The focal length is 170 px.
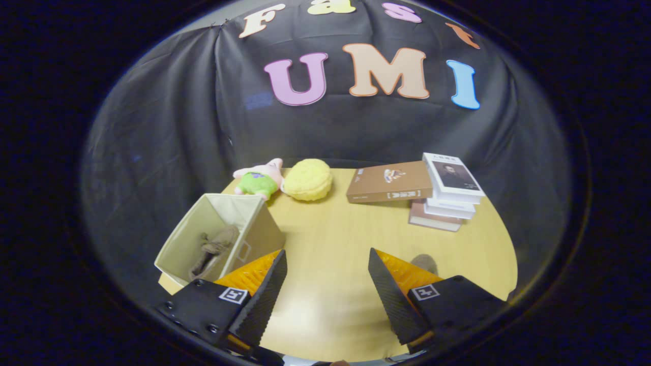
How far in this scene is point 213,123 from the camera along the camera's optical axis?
0.695 metres

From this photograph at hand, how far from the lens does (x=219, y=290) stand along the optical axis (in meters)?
0.061

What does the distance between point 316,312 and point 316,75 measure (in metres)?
0.944

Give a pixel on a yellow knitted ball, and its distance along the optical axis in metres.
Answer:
(307, 179), 0.520 metres

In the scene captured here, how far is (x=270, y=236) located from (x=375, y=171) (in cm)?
43.5

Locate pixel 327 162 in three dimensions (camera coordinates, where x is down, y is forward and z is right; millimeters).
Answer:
(-161, 858, -12)

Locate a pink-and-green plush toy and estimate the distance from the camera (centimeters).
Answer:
[259, 180], 53.9 centimeters

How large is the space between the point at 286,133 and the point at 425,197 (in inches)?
27.97

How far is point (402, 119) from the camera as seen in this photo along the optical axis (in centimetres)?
63.9

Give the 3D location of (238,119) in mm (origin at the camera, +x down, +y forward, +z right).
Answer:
(-438, 742, -497)

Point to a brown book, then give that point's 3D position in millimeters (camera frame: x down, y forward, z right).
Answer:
(389, 182), at (-26, 507, 190)

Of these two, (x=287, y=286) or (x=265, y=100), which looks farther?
(x=265, y=100)

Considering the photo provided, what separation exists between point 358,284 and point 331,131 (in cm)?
71.2

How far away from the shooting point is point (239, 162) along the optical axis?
88.0 centimetres

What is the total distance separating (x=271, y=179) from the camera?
22.50 inches

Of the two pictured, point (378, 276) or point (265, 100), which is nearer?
point (378, 276)

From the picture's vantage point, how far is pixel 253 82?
61.2 cm

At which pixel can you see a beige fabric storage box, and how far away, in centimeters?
(254, 239), 28.6 centimeters

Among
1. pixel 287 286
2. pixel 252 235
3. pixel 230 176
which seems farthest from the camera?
pixel 230 176

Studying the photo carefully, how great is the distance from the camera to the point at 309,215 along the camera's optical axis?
0.509 metres

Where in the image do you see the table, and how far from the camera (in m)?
(335, 229), 0.461 m

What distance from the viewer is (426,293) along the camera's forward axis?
0.061 m
